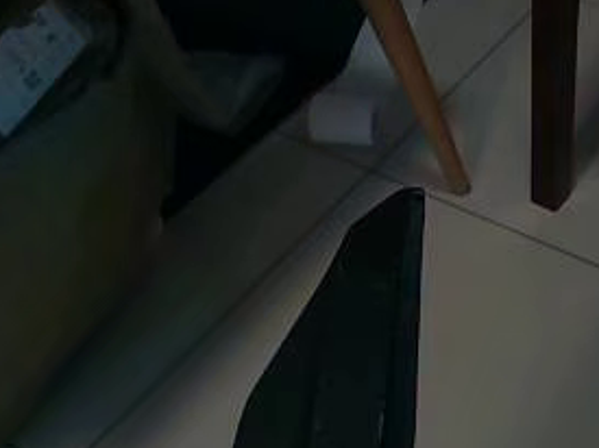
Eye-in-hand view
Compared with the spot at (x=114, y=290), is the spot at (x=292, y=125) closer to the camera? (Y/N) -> N
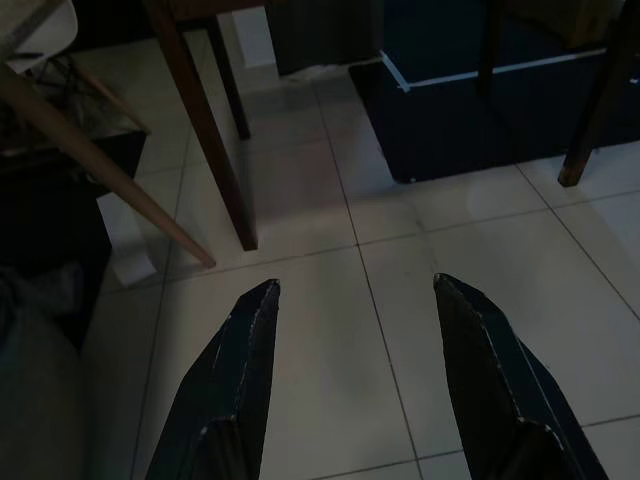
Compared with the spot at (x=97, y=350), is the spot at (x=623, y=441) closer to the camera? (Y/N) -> Y
